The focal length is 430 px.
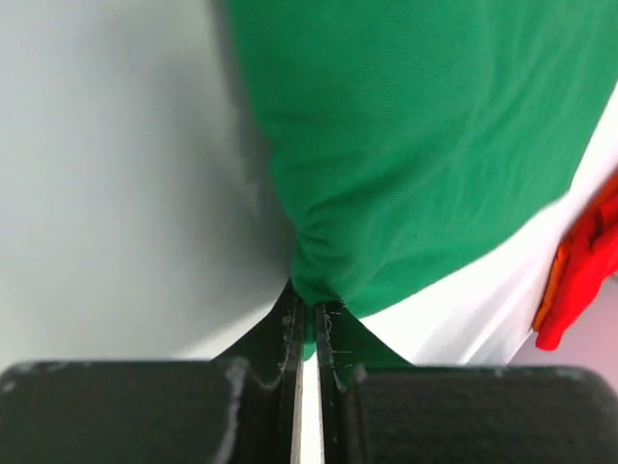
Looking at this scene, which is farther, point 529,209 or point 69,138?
point 529,209

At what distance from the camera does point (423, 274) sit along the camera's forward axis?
193 millimetres

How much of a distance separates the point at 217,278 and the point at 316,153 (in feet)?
0.157

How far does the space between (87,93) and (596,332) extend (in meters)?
0.762

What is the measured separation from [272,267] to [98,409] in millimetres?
107

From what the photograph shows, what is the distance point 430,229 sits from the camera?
16.0 centimetres

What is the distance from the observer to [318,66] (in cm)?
8.9

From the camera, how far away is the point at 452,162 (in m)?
0.143

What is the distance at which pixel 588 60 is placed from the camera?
0.193 metres

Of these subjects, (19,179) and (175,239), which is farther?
(175,239)

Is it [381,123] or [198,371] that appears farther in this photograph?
[381,123]

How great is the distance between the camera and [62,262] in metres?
0.091

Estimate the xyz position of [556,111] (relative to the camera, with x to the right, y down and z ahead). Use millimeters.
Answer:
(115, -56, 197)

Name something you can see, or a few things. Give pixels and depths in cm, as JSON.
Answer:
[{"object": "green t-shirt", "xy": [432, 132], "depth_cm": 11.8}]

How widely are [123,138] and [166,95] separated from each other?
1.2 cm

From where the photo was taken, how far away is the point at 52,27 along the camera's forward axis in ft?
0.230

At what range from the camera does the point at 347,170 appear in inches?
4.16

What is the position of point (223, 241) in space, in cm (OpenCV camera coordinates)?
(-2.4, 0.3, 11.9)
